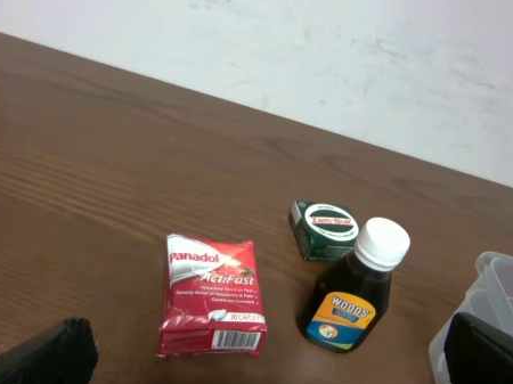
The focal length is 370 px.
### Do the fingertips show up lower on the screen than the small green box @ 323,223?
yes

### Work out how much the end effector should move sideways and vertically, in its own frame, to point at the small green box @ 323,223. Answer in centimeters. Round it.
right by 6 centimeters / down by 10 centimeters

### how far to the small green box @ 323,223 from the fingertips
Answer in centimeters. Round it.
about 27 centimeters

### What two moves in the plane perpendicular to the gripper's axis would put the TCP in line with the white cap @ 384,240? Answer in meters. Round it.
right by 0.07 meters / down by 0.05 meters

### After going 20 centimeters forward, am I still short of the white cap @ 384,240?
no

